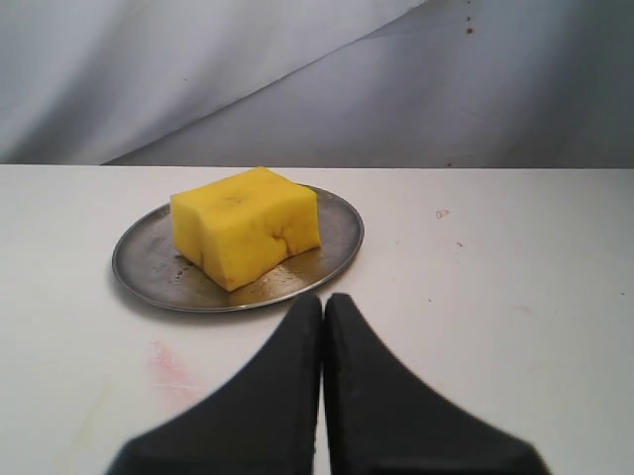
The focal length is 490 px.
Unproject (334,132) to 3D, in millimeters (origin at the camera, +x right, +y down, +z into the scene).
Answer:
(37, -172, 978)

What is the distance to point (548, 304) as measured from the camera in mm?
429

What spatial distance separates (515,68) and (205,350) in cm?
75.0

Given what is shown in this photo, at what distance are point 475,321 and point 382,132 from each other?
610 mm

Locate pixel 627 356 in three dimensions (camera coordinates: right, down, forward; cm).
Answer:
(23.5, 10.5, 37.2)

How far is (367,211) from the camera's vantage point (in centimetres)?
59.7

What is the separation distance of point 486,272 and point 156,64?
731 millimetres

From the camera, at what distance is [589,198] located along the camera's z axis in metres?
0.598

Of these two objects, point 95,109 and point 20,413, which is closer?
point 20,413

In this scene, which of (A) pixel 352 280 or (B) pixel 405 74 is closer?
(A) pixel 352 280

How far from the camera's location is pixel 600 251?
0.497 meters

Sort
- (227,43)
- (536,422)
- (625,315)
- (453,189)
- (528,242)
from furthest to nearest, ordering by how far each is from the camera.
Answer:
(227,43)
(453,189)
(528,242)
(625,315)
(536,422)

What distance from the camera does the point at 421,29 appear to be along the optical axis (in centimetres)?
85.7

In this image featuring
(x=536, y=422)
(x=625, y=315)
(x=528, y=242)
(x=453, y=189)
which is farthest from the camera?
(x=453, y=189)

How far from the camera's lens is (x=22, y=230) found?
0.598 meters

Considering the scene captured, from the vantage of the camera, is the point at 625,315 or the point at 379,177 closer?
the point at 625,315

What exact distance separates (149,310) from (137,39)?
0.632 meters

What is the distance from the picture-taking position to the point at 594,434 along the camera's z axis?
0.315 metres

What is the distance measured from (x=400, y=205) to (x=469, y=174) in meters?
0.133

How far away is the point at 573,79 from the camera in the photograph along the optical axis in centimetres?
87.0

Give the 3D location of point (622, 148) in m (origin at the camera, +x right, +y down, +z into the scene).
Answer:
(0.575, -0.129, 0.924)

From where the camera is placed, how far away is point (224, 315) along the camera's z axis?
43.7 centimetres

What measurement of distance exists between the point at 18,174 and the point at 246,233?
0.502m
